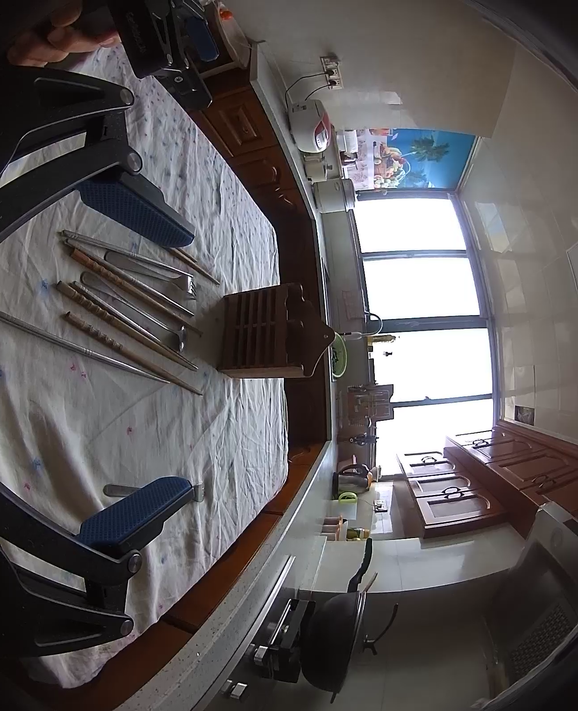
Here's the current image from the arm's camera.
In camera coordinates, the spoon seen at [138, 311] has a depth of 28 centimetres.
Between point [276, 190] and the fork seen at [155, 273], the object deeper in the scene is point [276, 190].
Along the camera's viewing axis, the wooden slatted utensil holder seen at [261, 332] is 45 centimetres out.
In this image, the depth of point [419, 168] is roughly 174 centimetres.
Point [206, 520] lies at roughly 36 centimetres from the camera.
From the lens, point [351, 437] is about 186 centimetres away.
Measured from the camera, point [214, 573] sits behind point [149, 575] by 17 centimetres.
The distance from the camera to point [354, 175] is 198 centimetres.
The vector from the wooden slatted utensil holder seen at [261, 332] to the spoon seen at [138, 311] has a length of 21 centimetres.
